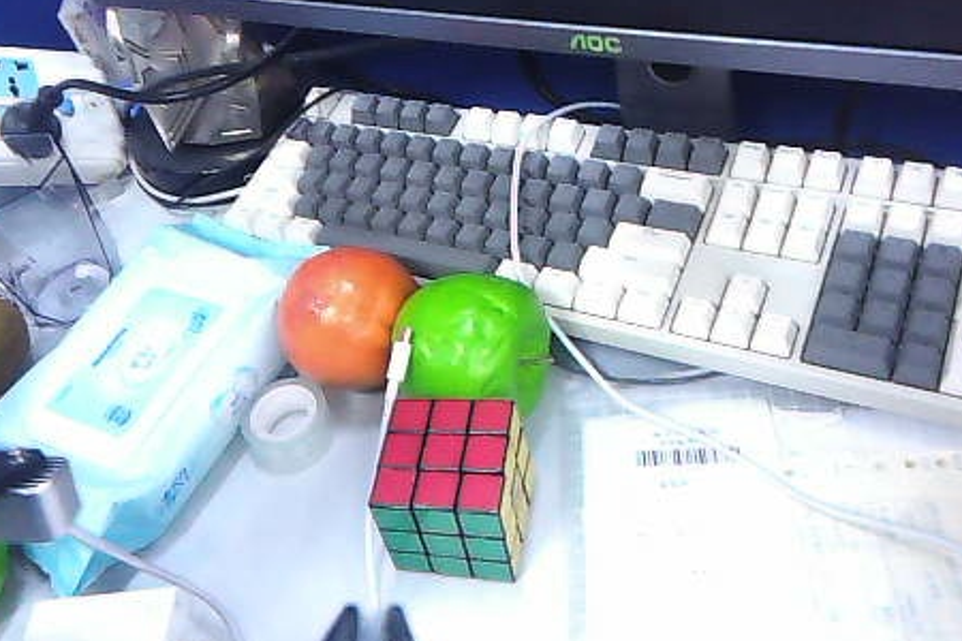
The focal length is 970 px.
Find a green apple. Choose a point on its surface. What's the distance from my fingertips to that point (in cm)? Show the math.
Where the fingertips would meet: at (370, 621), depth ≈ 9.6 cm
Green apple: at (479, 330), depth ≈ 45.4 cm
Forward = object depth − fingertip depth = 45.4 − 9.6 = 35.8 cm
Right of the fingertips ≈ 1.8 cm
Down from the fingertips ≈ 0.4 cm
Straight-line distance = √(forward² + right² + down²) = √(35.8² + 1.8² + 0.4²) = 35.8 cm
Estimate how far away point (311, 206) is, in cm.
60.1
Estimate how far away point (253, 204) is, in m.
0.616
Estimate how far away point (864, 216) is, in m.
0.489
